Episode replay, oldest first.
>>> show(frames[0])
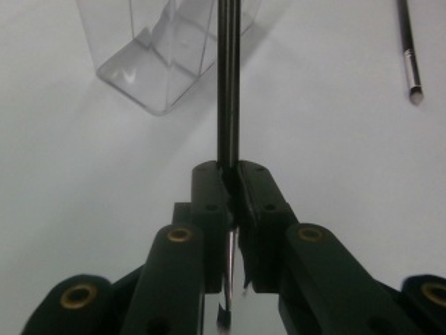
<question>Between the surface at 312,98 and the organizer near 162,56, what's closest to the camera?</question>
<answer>In the depth comparison of the surface at 312,98 and the organizer near 162,56, the closer one is the organizer near 162,56.</answer>
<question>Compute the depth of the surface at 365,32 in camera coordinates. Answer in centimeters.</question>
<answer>The range from the camera to the surface at 365,32 is 27.1 centimetres.</answer>
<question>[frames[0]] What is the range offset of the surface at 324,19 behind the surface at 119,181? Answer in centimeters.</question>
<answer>Relative to the camera, the surface at 324,19 is deeper than the surface at 119,181 by 9.9 centimetres.</answer>
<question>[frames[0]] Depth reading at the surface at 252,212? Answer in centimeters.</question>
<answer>The surface at 252,212 lies at roughly 7.9 centimetres from the camera.</answer>
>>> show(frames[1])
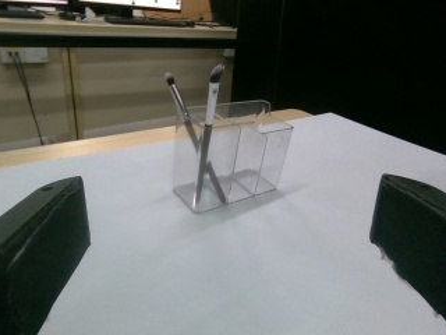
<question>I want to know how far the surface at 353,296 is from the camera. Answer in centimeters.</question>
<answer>The camera sees the surface at 353,296 at a depth of 26.1 centimetres.</answer>
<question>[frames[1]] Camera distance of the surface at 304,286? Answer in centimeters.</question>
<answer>The distance between the lens and the surface at 304,286 is 26.3 centimetres.</answer>
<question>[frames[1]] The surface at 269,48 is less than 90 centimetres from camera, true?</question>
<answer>no</answer>
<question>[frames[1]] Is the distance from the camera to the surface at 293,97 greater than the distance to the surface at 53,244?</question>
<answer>yes</answer>
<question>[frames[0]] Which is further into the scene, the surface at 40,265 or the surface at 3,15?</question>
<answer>As for the surface at 40,265 and the surface at 3,15, the farther away is the surface at 3,15.</answer>
